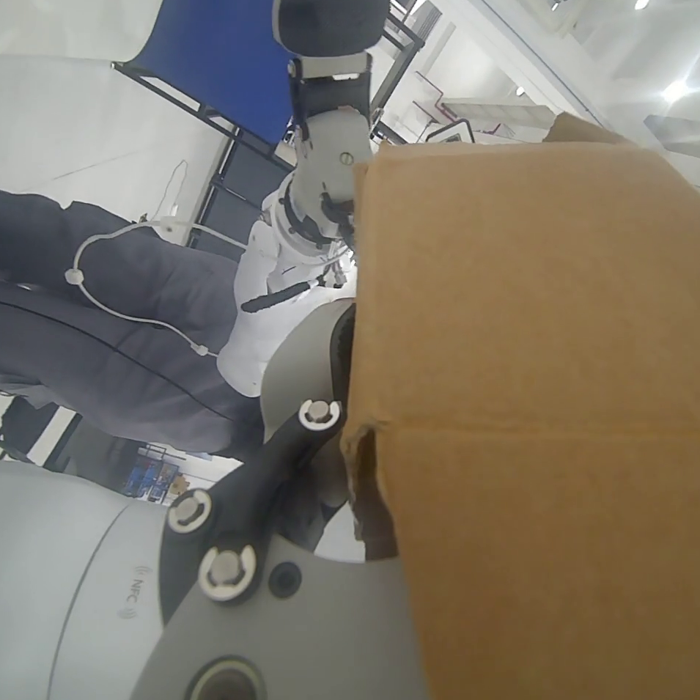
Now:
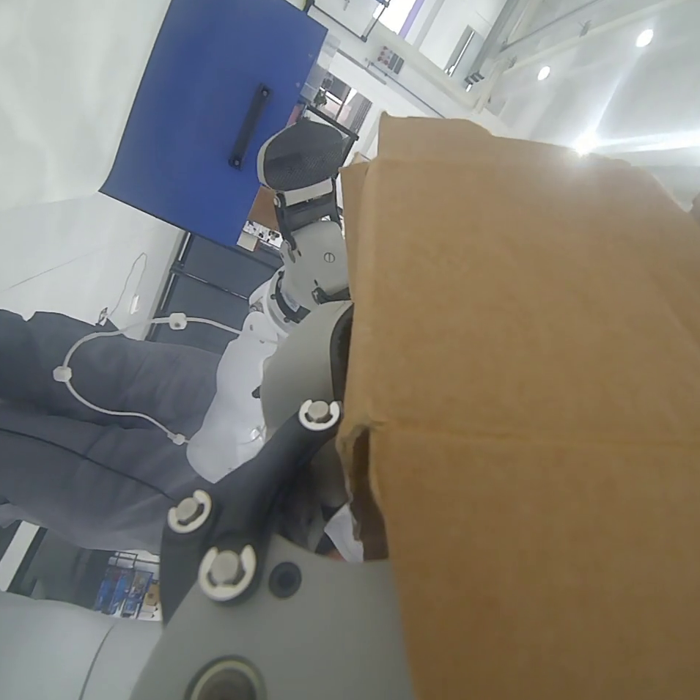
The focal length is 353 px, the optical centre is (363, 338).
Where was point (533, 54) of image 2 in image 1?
out of view
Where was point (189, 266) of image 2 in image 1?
[229, 180]
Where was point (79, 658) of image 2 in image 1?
[91, 536]
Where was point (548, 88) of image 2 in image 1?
[644, 20]
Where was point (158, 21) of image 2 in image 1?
out of view
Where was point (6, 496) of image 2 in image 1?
[39, 378]
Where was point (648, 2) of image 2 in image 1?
out of view
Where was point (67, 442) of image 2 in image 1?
[99, 334]
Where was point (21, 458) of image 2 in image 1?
[54, 343]
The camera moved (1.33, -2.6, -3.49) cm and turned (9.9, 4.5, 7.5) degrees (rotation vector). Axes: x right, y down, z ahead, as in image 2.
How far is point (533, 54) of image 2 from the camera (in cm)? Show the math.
Same point in image 1: out of view, so can't triangulate
Estimated depth ~ 522.4 cm
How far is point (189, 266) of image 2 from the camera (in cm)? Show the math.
Same point in image 1: (229, 180)
Lens distortion: small
With the camera's turn undone = (229, 180) rotated by (-9.9, -4.5, -7.5) degrees = (189, 264)
Shift in y = 264 - 266 = -2 px, too small to triangulate
Estimated depth ~ 400.1 cm
